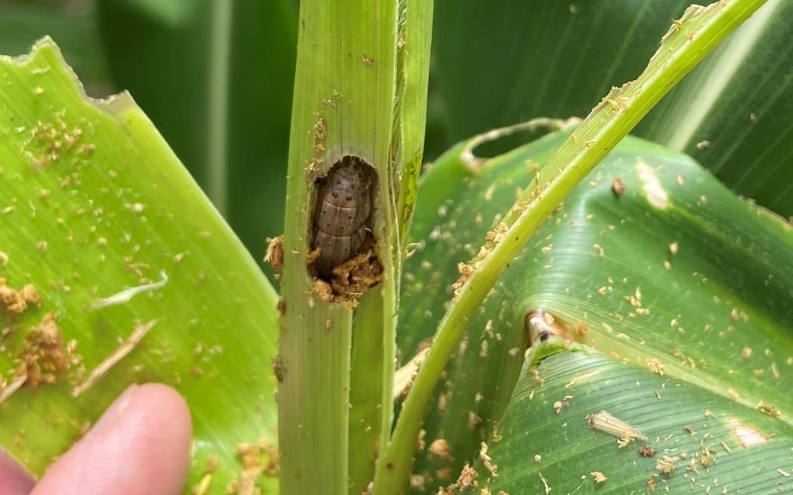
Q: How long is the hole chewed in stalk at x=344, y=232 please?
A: about 1.7 cm
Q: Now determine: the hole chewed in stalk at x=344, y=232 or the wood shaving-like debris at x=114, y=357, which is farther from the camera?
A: the wood shaving-like debris
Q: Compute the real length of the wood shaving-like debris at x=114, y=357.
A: about 1.8 cm
